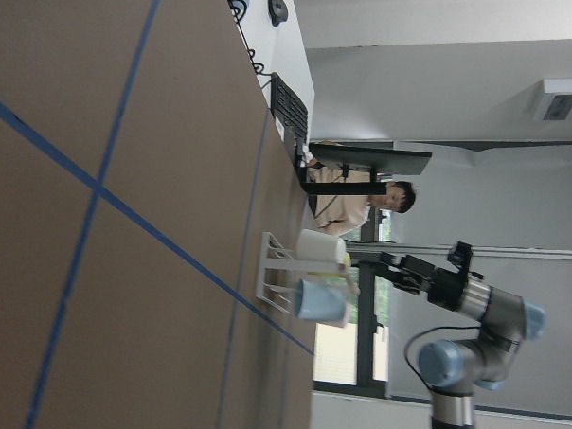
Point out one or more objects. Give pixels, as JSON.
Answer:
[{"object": "person", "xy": [354, 208]}]

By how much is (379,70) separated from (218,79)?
6.715 ft

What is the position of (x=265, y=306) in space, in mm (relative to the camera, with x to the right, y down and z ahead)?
(-43, 194, 928)

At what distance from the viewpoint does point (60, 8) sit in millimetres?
357

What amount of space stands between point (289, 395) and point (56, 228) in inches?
35.83

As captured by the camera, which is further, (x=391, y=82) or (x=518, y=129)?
(x=518, y=129)

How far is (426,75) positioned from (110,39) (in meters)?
2.37

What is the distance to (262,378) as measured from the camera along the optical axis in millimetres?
915

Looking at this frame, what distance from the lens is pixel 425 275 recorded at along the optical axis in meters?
0.91

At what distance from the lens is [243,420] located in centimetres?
80.3

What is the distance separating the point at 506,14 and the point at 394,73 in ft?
2.04

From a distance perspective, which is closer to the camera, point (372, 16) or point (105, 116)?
point (105, 116)

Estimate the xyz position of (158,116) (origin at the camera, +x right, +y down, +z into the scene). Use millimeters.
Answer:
(-146, -112, 507)

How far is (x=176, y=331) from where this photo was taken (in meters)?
0.56

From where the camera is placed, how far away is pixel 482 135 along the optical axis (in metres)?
2.96

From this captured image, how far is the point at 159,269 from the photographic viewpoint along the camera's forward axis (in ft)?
1.70

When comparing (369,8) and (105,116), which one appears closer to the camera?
(105,116)

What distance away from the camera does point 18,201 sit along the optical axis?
32.5cm
